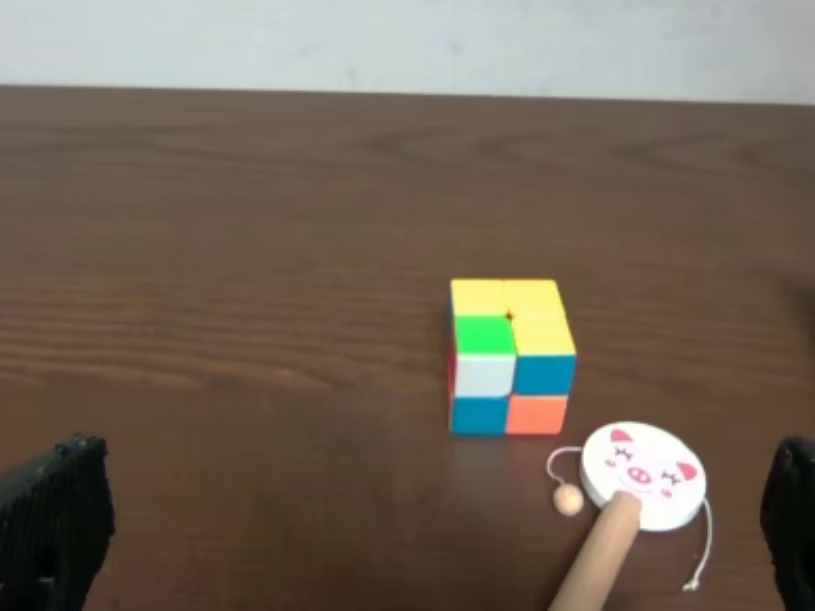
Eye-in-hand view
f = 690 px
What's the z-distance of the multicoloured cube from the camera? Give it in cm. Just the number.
27.9

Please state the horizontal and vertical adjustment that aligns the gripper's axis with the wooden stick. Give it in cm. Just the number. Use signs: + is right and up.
(6.1, -14.2)

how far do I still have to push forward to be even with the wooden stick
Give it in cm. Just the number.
9.8

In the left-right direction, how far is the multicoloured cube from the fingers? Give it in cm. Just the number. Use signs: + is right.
3.5

